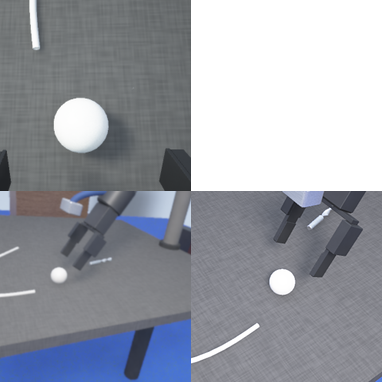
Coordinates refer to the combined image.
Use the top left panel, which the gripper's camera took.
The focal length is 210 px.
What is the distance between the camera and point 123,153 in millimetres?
173

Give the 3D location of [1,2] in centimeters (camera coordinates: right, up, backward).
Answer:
(-9.0, 8.8, -18.8)

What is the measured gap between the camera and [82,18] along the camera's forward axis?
0.193 metres

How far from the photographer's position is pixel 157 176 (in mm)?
172

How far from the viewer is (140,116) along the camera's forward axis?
7.11 inches

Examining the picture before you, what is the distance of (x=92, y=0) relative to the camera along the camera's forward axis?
0.652ft

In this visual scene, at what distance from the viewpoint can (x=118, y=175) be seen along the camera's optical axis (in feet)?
0.552

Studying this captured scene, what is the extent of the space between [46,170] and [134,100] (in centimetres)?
9.3

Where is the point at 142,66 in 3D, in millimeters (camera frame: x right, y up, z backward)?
(40, 25, -190)

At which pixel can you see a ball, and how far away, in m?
(81, 125), 0.133 m

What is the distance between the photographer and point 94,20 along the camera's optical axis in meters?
0.194

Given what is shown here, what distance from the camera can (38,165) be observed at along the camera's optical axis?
162 millimetres
